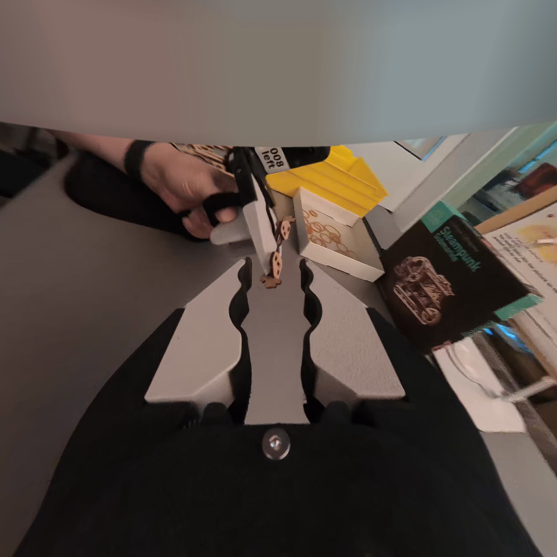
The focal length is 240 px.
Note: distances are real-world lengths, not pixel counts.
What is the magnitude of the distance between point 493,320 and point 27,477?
17.19 inches

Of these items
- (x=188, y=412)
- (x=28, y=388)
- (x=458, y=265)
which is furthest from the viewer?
(x=458, y=265)

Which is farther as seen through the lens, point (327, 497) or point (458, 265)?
point (458, 265)

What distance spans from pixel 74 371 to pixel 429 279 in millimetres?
436

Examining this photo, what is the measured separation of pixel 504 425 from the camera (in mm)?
373

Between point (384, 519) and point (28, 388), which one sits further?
point (28, 388)

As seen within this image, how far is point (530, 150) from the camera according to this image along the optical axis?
2942mm

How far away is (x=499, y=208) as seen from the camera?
2.902 metres

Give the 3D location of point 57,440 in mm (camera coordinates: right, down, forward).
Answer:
(-140, 102, 150)

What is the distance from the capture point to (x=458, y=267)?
333 mm

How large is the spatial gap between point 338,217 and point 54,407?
549 millimetres

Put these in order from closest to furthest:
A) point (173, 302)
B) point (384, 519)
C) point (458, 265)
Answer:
point (384, 519) → point (173, 302) → point (458, 265)

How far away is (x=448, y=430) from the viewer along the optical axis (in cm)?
5.6

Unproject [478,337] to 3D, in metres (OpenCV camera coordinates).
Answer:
(0.509, 0.149, 0.600)

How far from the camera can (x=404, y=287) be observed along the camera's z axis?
404mm

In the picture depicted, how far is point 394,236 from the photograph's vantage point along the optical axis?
0.697m

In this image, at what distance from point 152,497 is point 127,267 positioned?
248 millimetres

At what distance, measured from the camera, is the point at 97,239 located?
25.0 cm

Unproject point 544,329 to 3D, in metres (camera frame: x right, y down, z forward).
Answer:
(0.335, 0.064, 0.296)

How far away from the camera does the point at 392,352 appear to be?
75mm

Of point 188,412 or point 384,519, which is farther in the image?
point 188,412

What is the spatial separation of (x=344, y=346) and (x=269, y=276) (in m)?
0.123

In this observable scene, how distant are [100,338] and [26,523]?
0.108 m
